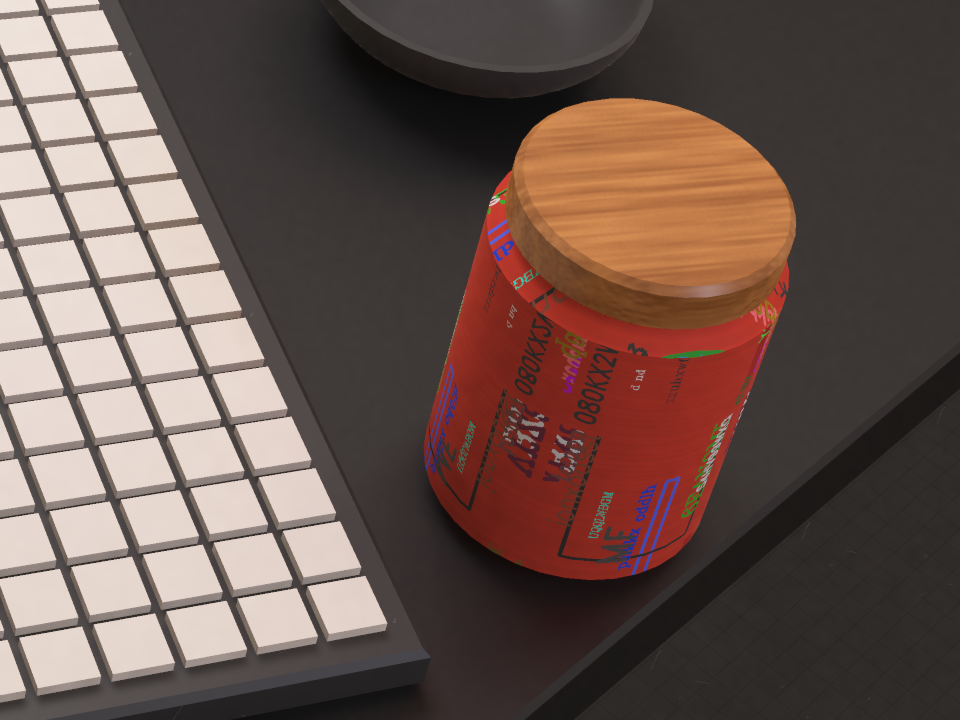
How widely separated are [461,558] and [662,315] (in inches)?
4.21

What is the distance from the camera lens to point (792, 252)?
92.8cm

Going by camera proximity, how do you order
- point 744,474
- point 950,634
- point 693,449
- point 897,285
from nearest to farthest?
point 693,449 < point 744,474 < point 897,285 < point 950,634

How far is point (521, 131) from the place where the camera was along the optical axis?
94.2 centimetres

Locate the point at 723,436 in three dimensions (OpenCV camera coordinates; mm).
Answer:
(64, 20, 791)

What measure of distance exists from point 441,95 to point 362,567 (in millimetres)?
213

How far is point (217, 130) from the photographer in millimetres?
914

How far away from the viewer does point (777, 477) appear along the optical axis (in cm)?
85.8

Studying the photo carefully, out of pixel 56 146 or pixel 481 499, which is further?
pixel 56 146

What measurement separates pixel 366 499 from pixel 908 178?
241mm

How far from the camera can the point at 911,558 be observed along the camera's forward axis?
214.9 cm

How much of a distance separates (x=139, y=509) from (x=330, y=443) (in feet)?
0.238

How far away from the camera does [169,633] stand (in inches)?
29.76

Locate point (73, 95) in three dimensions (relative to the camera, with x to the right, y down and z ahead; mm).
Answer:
(-119, -78, 887)

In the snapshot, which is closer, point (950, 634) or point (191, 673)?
point (191, 673)

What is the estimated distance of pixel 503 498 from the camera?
0.795 meters

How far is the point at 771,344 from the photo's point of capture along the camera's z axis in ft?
2.943
